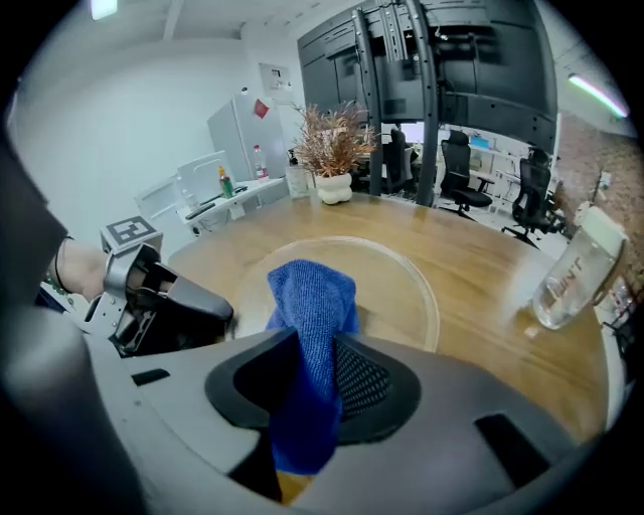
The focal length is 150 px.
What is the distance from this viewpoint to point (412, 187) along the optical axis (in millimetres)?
1661

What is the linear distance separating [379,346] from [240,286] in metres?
0.219

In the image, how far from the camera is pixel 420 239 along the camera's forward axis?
0.251 m

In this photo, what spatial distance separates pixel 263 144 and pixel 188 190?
0.918 metres

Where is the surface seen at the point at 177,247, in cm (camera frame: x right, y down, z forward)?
(-165.3, -9.8, 139.7)

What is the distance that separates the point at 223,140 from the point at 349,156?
1535 mm

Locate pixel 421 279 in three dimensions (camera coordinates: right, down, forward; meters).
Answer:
(0.140, 0.031, 0.183)

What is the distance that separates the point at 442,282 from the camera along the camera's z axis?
17.4 centimetres

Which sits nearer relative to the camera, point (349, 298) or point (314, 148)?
point (349, 298)

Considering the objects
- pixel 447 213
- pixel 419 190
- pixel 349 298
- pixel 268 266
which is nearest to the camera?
pixel 349 298

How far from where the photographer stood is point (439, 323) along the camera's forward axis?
13.4cm

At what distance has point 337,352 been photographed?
96mm

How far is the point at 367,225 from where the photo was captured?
0.315 meters

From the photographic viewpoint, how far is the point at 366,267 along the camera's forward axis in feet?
0.709

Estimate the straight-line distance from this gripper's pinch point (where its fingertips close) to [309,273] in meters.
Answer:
0.042

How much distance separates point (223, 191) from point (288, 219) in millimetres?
548

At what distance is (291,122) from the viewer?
1641mm

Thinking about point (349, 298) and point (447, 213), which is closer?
point (349, 298)

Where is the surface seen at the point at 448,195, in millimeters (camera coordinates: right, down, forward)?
(1536, -722, 1409)

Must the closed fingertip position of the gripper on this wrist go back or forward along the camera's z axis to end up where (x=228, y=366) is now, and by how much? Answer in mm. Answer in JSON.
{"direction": "back", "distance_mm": 54}

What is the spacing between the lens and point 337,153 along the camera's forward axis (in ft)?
1.103

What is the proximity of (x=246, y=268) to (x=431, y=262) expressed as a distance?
12.37 inches

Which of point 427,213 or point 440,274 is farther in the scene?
point 427,213

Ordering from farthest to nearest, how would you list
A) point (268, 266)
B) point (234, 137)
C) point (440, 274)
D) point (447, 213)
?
point (234, 137) → point (447, 213) → point (268, 266) → point (440, 274)

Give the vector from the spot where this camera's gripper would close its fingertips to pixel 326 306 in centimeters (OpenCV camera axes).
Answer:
(1.3, -1.5, 0.4)

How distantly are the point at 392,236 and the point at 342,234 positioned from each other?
0.098 metres

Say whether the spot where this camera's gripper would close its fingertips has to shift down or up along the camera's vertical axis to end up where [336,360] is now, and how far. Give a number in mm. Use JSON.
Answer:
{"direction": "down", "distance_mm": 22}
